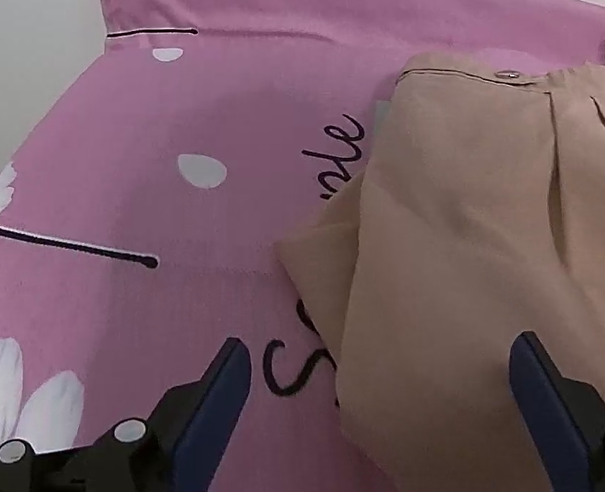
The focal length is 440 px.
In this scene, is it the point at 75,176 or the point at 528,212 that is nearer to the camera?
the point at 528,212

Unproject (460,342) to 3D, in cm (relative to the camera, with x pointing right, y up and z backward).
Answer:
(4.7, -3.0, -12.7)

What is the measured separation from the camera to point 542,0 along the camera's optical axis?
32.3 centimetres

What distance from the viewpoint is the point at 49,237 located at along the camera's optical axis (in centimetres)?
22.7

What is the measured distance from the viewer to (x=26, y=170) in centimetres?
25.8

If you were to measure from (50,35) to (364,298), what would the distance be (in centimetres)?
53.0

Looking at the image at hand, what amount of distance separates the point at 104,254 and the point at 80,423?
3.47 inches

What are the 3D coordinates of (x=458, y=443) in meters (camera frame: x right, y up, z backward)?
(0.044, -0.059, -0.116)

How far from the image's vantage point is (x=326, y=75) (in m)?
0.310

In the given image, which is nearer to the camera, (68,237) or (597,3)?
(68,237)

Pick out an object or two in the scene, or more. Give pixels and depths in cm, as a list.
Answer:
- pink bed sheet [146,193]: 24.0 cm

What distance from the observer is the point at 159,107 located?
0.290 metres

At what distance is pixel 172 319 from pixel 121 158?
4.76 inches

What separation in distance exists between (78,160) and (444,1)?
33.2 cm

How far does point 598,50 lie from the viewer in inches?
13.12

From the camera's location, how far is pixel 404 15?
359mm

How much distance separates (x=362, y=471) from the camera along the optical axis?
0.494ft
